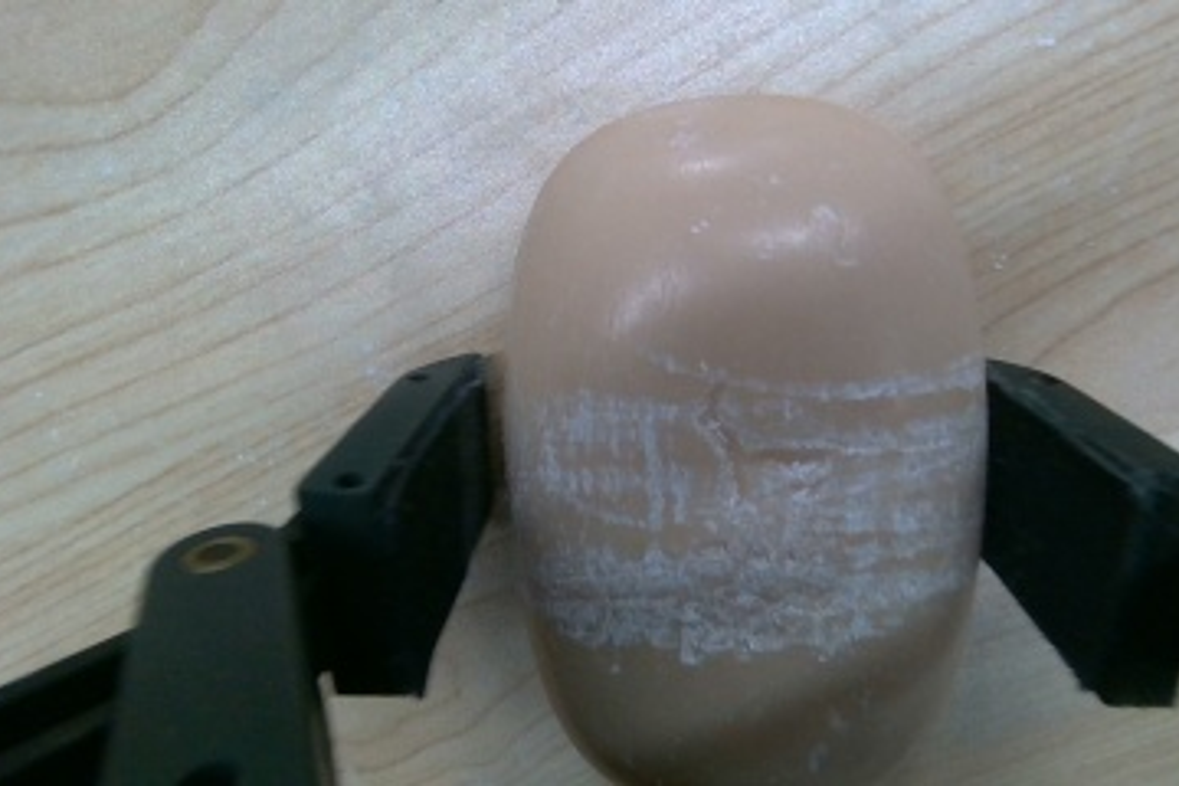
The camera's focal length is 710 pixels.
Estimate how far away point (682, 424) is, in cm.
6.7
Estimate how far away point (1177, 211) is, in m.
0.096
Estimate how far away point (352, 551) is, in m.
0.064
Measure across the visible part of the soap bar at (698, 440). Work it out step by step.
Actual span ≈ 5.0 cm
Opposite edges: (505, 440), (984, 440)
Apparent span = 984 - 505 = 479 px
